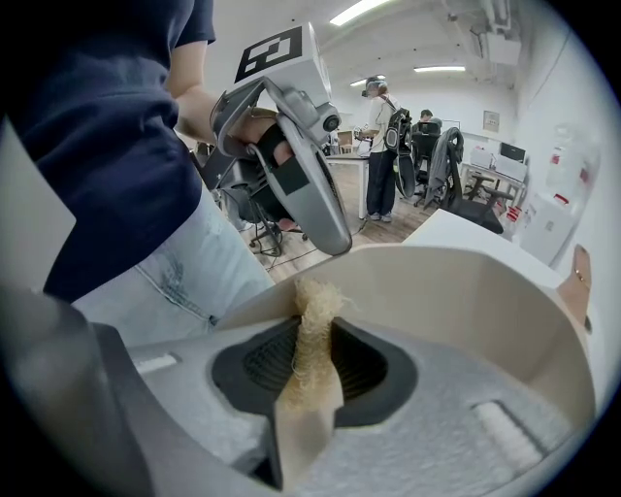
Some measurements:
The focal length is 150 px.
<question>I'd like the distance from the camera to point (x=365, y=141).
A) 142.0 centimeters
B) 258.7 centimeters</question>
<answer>A</answer>
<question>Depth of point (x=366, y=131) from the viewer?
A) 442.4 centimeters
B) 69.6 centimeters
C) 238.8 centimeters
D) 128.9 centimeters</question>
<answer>D</answer>
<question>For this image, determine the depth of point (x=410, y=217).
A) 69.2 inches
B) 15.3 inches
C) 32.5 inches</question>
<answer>A</answer>
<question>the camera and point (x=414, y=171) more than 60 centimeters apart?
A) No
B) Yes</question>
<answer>B</answer>
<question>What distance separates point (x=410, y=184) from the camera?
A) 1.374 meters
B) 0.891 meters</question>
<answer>A</answer>
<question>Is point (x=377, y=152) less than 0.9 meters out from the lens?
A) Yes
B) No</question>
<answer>B</answer>
